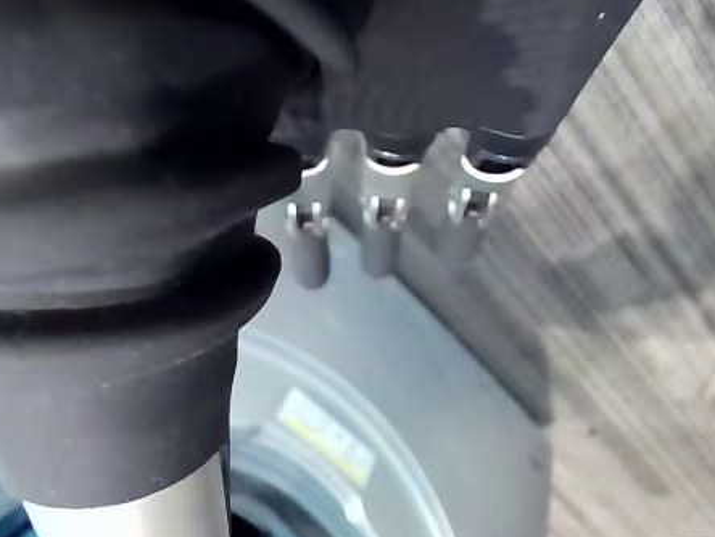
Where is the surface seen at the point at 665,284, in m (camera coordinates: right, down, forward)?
(0.292, 0.016, 0.454)

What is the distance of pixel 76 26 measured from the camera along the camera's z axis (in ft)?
0.14

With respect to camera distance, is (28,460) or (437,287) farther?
(437,287)

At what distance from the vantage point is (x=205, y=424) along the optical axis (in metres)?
0.07

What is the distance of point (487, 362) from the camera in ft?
1.92

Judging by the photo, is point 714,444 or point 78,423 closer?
point 78,423

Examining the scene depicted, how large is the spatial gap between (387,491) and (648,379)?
12.76 inches

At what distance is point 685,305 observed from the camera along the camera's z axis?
1.502 feet

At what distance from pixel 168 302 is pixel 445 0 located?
51mm

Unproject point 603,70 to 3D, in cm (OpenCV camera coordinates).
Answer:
(18.6, -14.8, 38.4)

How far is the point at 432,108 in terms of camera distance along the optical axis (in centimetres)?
8.9

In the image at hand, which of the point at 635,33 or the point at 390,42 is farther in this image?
the point at 635,33

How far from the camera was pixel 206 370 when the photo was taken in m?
0.07

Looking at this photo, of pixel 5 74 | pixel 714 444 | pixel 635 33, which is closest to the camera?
pixel 5 74

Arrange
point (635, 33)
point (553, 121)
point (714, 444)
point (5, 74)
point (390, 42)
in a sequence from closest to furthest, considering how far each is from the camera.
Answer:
point (5, 74), point (390, 42), point (553, 121), point (635, 33), point (714, 444)

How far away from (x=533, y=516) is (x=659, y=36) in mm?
467

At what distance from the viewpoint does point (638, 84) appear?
1.247 ft

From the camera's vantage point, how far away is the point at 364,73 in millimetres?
79

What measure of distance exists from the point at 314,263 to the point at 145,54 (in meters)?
0.11

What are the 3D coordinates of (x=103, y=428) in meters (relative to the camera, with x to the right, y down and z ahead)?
(-0.032, 0.020, 0.061)

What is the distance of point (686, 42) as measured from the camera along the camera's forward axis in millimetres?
356

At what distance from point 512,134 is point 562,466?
0.68 m

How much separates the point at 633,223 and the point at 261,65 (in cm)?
45.7
